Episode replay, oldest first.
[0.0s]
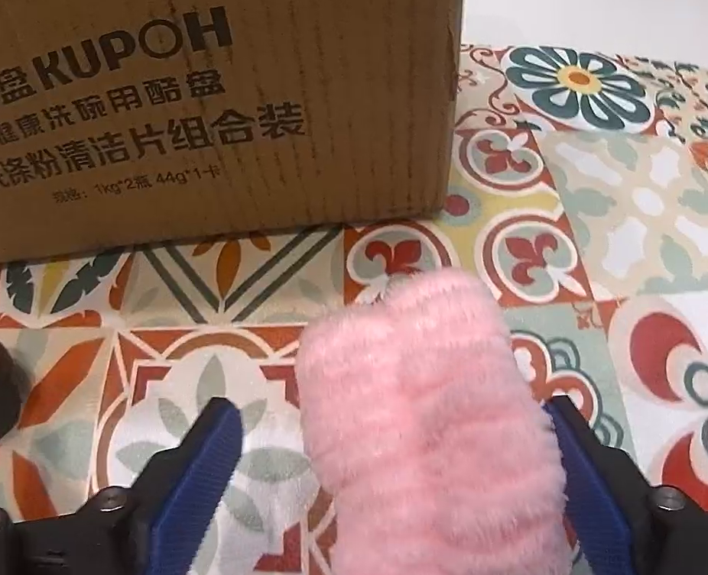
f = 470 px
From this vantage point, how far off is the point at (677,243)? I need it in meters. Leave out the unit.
0.168
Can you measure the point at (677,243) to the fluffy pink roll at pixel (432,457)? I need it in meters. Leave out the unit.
0.156
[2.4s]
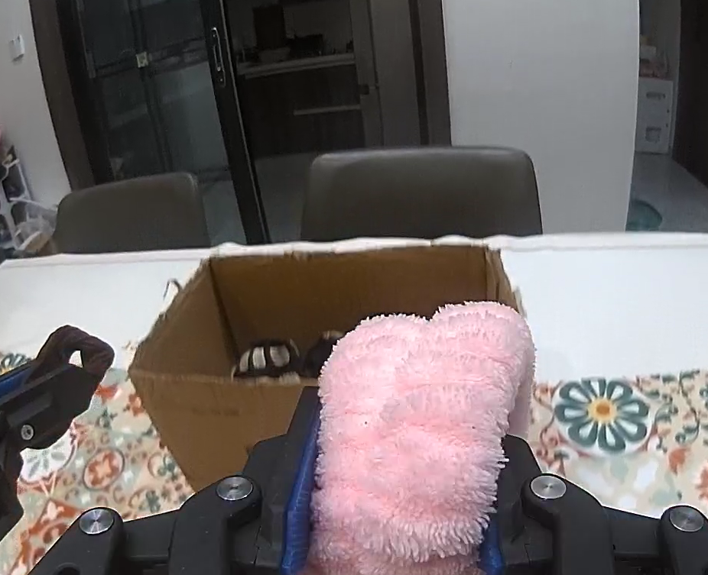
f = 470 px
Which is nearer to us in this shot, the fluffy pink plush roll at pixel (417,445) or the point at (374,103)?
fluffy pink plush roll at pixel (417,445)
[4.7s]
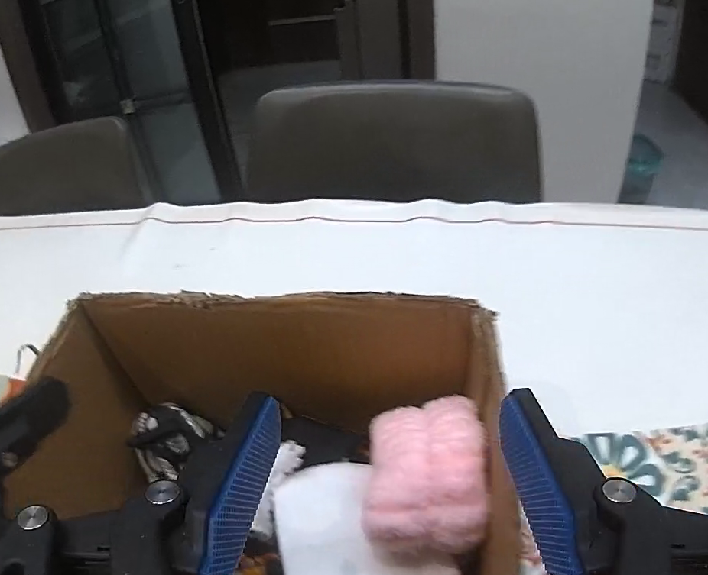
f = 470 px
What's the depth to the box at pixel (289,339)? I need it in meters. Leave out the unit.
0.245
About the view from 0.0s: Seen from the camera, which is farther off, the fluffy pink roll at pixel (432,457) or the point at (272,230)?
point at (272,230)
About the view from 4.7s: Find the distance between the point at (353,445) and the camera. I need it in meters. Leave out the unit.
0.241
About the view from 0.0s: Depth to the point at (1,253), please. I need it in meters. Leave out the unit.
0.181
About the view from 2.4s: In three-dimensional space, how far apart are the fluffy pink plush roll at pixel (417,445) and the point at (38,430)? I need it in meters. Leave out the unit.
0.124
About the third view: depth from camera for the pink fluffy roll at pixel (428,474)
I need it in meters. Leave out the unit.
0.181
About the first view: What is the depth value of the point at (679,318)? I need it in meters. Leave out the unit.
0.149
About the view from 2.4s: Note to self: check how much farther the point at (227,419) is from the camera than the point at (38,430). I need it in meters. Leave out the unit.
0.140
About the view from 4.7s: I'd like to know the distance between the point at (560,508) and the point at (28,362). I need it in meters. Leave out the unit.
0.526
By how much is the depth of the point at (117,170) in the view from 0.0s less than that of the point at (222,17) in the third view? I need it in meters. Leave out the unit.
2.791
